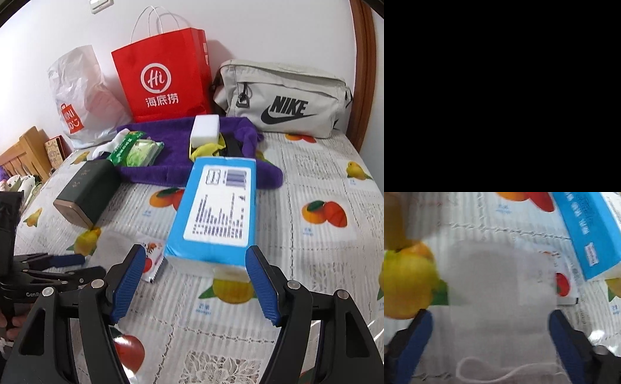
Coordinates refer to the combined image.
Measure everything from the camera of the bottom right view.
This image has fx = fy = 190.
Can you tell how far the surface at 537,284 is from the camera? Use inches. 6.5 in.
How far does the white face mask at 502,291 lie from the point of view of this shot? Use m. 0.149 m.
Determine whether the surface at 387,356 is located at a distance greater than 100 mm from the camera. No.
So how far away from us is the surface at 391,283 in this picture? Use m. 0.117 m.
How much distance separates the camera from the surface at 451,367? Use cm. 11.6 cm.
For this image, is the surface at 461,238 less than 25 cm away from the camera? Yes.
